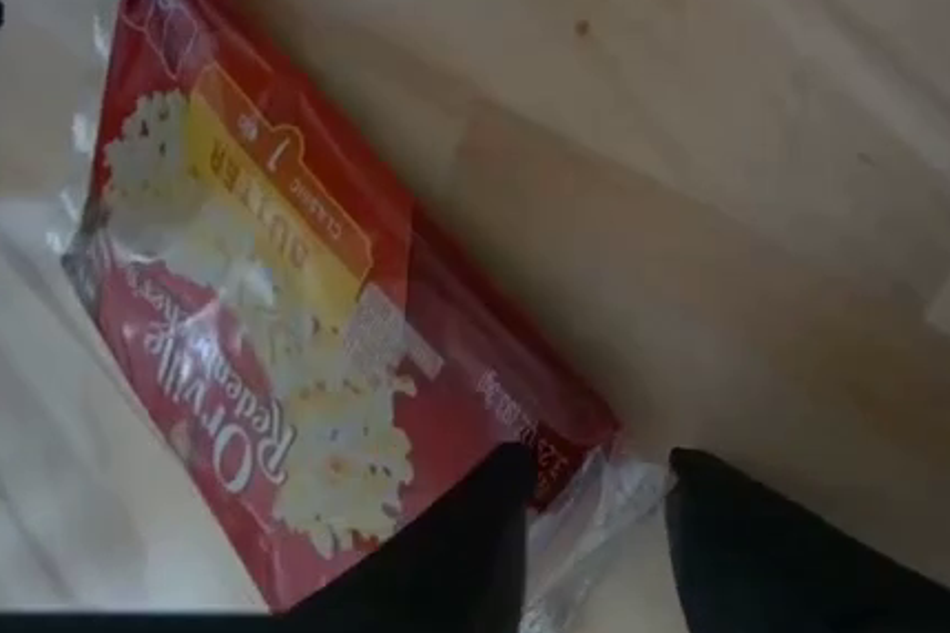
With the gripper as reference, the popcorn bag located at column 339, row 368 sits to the left.
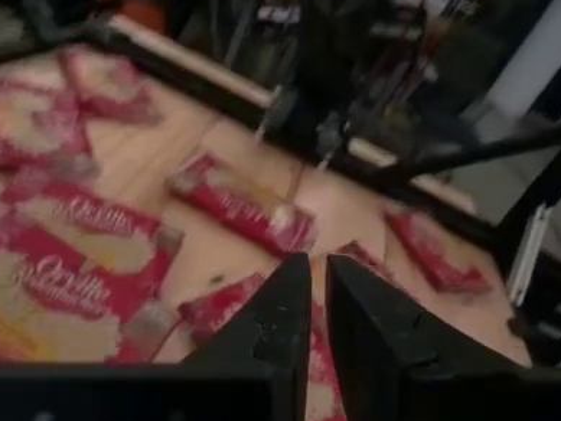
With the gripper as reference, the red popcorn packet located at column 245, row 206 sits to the left.
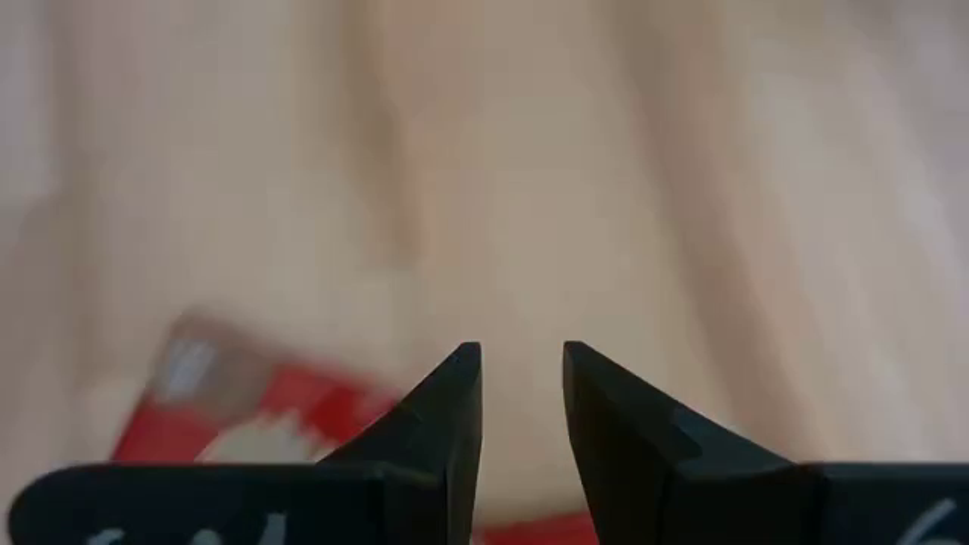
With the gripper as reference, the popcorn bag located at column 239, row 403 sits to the left.
